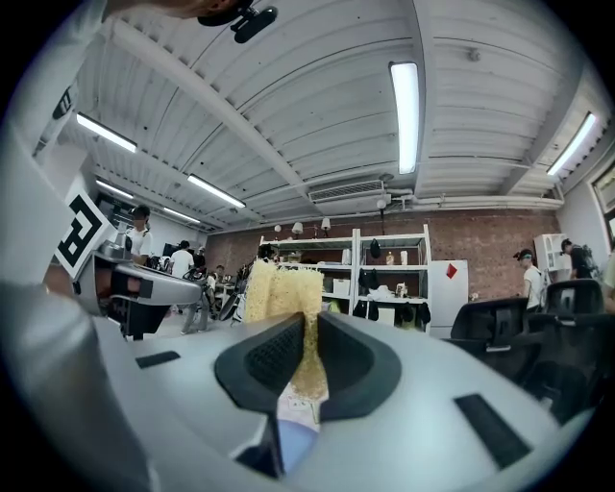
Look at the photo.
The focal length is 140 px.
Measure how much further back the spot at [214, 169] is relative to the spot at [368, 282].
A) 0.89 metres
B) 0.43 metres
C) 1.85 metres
B)
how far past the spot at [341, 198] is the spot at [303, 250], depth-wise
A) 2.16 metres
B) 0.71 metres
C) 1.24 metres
B)
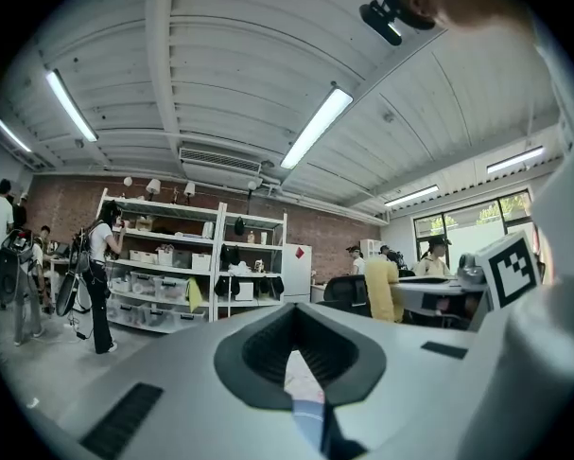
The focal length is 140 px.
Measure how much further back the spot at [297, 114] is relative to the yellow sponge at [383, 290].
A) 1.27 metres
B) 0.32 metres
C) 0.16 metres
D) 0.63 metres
A)
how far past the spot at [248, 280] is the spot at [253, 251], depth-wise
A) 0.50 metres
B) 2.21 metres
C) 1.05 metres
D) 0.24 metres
A)
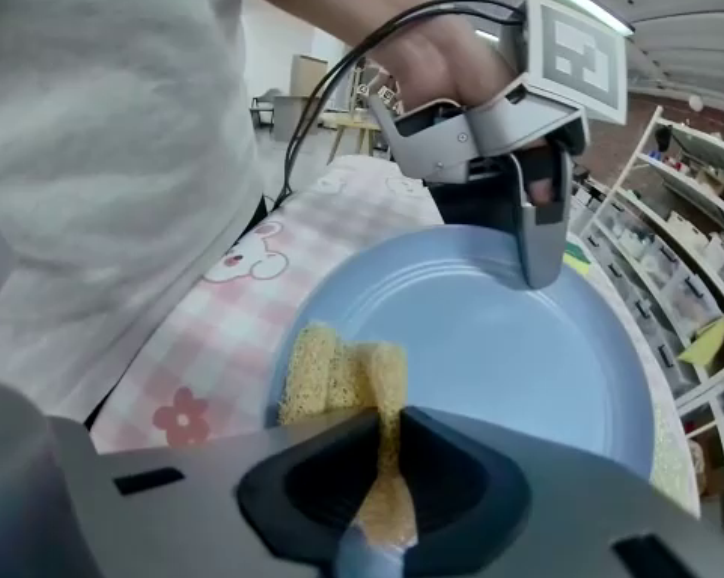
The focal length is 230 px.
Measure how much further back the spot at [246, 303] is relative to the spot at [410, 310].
0.03 metres
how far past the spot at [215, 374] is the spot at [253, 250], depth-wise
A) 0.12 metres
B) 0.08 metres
B)
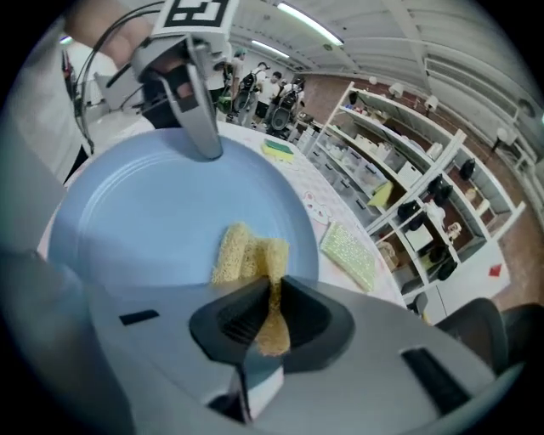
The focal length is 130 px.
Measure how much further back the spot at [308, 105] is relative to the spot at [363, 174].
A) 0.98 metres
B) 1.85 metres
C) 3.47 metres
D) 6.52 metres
B)
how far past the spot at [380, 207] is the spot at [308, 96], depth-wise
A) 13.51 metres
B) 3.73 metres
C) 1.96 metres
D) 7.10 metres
C)
